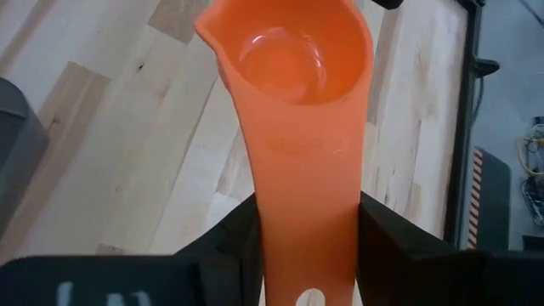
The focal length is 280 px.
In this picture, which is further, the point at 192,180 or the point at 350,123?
the point at 192,180

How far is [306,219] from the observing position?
0.289 feet

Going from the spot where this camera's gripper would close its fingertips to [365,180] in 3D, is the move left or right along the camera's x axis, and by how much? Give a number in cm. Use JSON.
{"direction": "right", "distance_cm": 12.4}

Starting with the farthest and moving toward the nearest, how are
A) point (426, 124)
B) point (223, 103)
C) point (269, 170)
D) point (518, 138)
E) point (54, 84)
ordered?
point (518, 138), point (426, 124), point (223, 103), point (54, 84), point (269, 170)

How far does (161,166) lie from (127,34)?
14.3 cm

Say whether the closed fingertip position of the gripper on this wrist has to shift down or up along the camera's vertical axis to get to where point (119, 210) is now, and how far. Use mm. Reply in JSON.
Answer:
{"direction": "down", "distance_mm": 35}

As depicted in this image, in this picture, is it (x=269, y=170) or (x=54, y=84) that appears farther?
(x=54, y=84)

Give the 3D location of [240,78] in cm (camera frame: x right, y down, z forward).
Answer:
(-1.1, -2.4, 8.9)

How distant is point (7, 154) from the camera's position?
0.615ft

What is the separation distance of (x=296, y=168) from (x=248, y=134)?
1.8cm

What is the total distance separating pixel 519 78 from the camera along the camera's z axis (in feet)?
7.40

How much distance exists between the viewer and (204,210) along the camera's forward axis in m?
0.30

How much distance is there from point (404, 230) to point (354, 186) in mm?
22

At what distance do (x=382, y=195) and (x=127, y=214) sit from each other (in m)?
0.34

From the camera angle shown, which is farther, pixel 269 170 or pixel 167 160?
pixel 167 160

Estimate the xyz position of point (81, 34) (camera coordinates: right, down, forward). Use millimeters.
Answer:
(-190, -118, 269)

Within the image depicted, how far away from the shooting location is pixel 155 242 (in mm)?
274

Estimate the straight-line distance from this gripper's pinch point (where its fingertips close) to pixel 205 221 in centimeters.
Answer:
21.5

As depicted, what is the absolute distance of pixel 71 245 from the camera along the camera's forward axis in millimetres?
243

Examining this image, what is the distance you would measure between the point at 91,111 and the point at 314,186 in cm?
26.3

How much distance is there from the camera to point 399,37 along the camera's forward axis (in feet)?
1.63

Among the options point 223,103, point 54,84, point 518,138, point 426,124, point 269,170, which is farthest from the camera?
point 518,138

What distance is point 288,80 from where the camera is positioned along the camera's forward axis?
112mm

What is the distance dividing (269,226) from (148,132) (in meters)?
0.24

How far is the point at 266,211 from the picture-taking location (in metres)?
0.09

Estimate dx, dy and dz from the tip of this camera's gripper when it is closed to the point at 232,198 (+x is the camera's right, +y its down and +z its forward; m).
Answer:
(-0.059, 0.031, 0.206)

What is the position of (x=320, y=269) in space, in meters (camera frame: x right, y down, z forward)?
(0.015, 0.037, 0.091)
